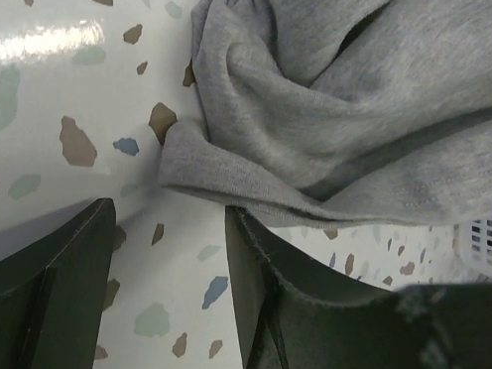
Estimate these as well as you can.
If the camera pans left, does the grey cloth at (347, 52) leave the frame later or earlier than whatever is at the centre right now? earlier
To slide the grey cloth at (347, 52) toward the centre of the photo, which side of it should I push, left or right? right
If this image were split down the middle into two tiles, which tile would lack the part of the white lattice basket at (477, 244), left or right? left
